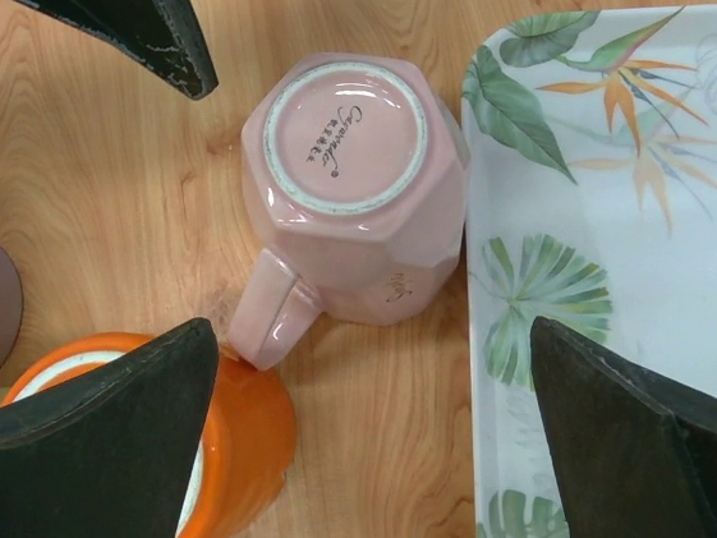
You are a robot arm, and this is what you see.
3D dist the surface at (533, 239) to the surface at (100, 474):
21 cm
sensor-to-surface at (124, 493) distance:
10 cm
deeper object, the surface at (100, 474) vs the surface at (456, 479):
the surface at (456, 479)
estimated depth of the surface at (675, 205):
25 cm
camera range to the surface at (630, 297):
24 cm
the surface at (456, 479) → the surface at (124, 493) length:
17 cm
